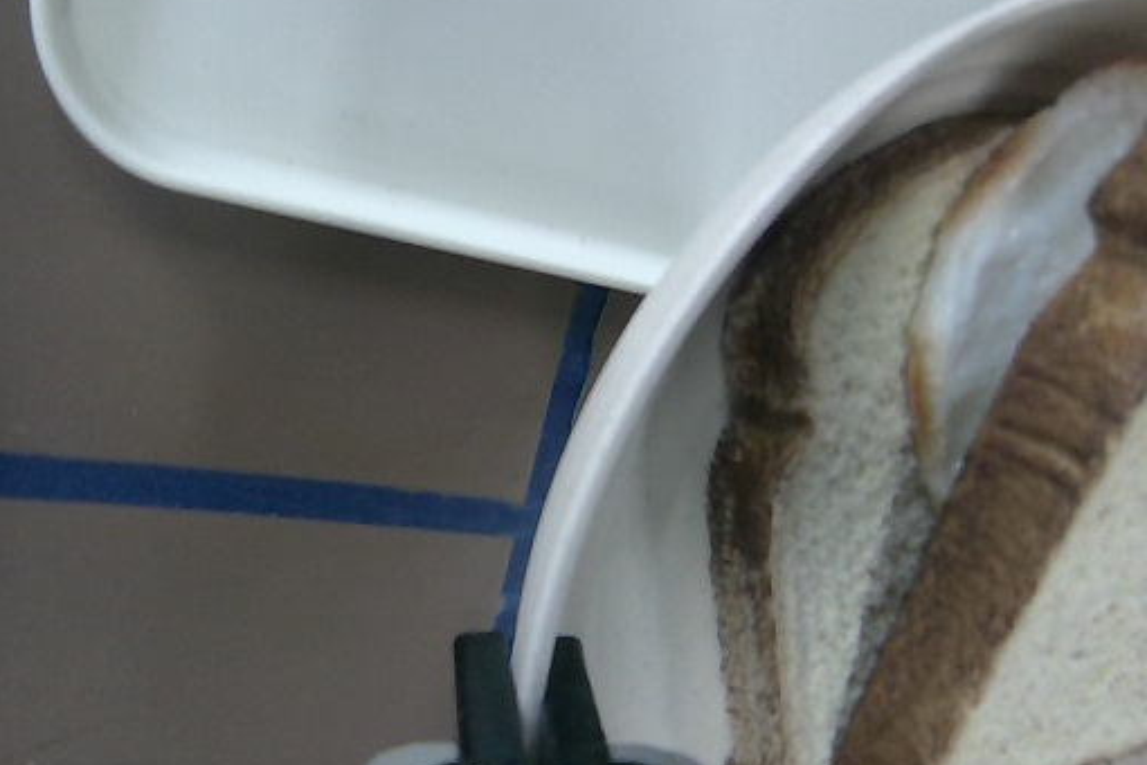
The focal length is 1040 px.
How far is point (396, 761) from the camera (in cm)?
12.2
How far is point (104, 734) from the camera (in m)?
0.240
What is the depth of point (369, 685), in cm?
26.6
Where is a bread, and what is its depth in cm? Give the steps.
Location: (815, 451)
Endpoints: (723, 441), (917, 479)
Apparent size = √((917 - 723)² + (479 - 441)²) = 198 px
Real size ≈ 3.0 cm
Depth = focal length · real size / apparent size = 1040 · 3.0 / 198 = 15.8 cm
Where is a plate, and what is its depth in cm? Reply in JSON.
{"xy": [619, 579], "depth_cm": 17.1}
